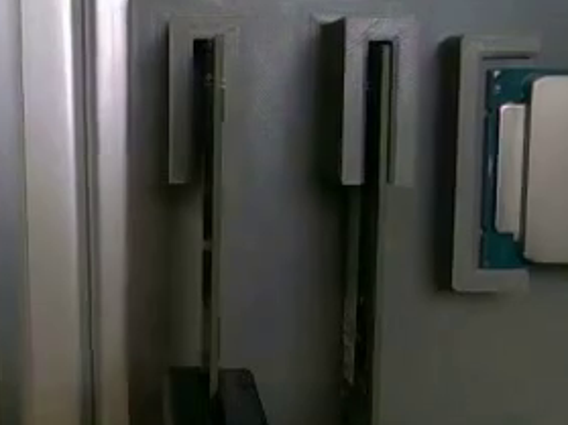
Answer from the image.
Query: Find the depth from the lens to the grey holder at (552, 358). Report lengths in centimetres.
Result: 20.7 centimetres
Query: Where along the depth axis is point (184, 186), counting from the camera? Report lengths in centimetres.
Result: 19.0 centimetres
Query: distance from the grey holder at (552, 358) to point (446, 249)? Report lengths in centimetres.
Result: 3.9 centimetres
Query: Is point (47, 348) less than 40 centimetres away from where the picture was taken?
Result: Yes
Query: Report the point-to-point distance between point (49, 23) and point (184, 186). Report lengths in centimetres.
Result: 5.1 centimetres
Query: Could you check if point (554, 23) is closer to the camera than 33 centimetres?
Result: Yes
